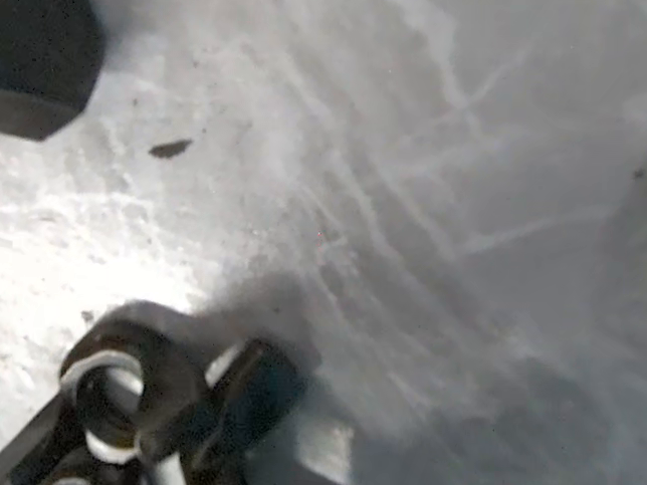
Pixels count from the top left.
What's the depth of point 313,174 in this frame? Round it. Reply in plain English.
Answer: From the lens, point 313,174 is about 9 centimetres away.
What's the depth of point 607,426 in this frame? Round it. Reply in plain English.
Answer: From the lens, point 607,426 is about 10 centimetres away.
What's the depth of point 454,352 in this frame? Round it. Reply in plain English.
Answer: From the lens, point 454,352 is about 10 centimetres away.
